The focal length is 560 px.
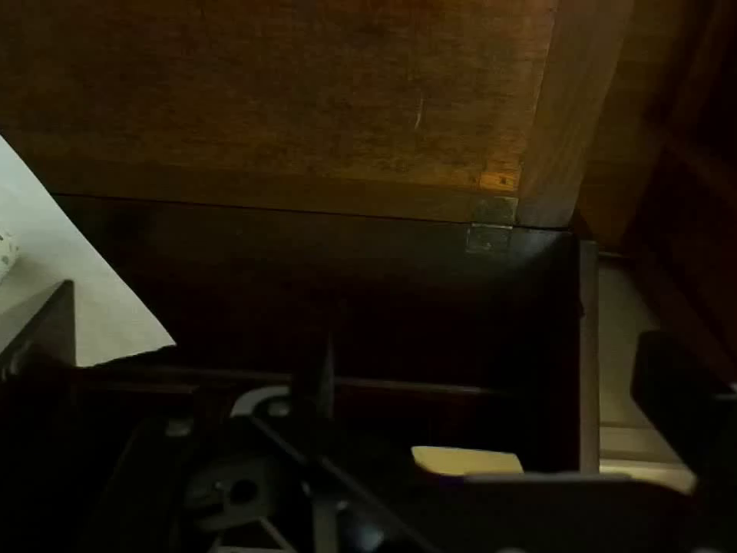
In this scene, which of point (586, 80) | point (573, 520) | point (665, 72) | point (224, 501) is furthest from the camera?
point (665, 72)

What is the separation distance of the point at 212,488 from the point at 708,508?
0.09 meters

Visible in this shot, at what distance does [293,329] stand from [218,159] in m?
0.21

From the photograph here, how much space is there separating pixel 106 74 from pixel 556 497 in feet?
1.74

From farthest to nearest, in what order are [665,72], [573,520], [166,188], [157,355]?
[665,72], [157,355], [166,188], [573,520]

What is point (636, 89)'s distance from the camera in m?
1.18

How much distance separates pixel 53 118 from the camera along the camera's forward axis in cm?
52.2

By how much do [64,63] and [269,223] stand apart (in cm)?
22.3

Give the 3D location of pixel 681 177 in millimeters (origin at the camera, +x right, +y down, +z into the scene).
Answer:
(656, -207, 1170)

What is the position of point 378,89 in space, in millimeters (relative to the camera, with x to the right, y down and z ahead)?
(9, -166, 501)

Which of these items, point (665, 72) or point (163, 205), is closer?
point (163, 205)

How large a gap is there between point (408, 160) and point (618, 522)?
0.47 meters

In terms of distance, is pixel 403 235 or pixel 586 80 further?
pixel 403 235

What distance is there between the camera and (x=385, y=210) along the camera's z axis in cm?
56.6

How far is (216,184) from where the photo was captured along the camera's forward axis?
21.85 inches

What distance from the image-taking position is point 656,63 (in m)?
1.15

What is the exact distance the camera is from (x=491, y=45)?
0.48 m

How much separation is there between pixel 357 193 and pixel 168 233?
20.1cm

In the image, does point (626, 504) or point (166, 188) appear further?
point (166, 188)

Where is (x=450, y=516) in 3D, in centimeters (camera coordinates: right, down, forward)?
(1.1, 3.3, 7.6)

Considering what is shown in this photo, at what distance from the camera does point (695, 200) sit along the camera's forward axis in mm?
1113

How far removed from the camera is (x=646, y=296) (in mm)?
1259

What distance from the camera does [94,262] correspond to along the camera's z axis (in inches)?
23.71
